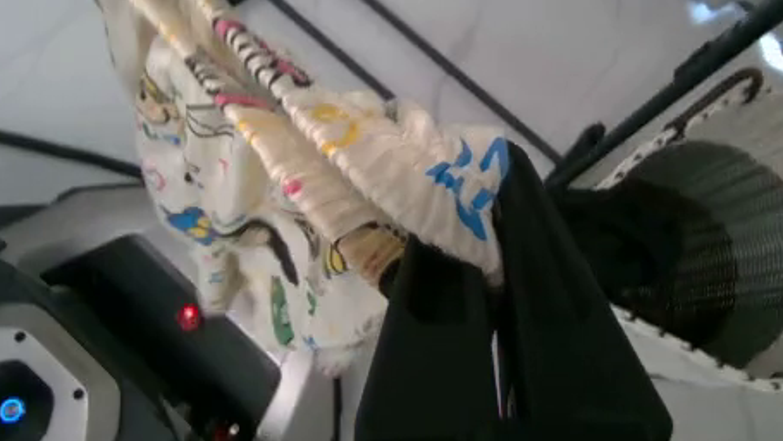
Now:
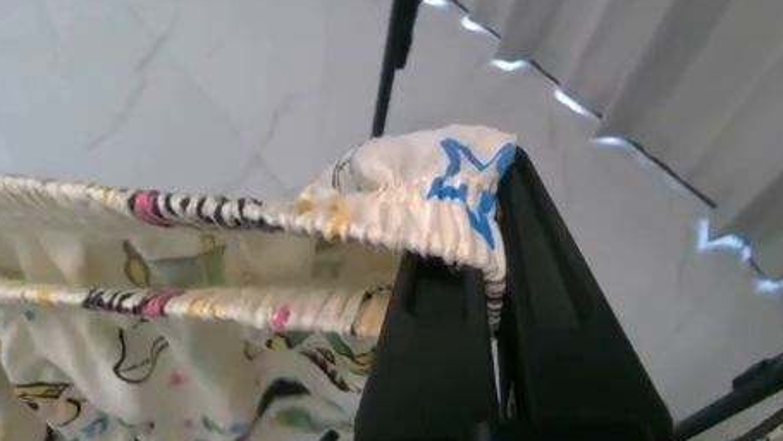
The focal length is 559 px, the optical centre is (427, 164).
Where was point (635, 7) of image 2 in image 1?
out of view
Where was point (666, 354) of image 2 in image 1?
[604, 85]
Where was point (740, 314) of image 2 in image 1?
[674, 41]
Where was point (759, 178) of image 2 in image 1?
out of view
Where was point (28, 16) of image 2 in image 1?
out of view
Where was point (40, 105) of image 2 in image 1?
out of view
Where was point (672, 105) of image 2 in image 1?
out of view
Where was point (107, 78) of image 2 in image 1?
out of view
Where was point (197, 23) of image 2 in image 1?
out of view
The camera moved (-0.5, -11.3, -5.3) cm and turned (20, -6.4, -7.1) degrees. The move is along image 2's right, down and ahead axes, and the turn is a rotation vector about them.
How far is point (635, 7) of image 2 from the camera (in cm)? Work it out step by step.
Same point in image 1: out of view, so can't triangulate
Estimated depth ≈ 134.4 cm
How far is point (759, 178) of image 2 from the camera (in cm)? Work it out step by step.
Same point in image 1: out of view, so can't triangulate
Estimated depth ≈ 130.5 cm
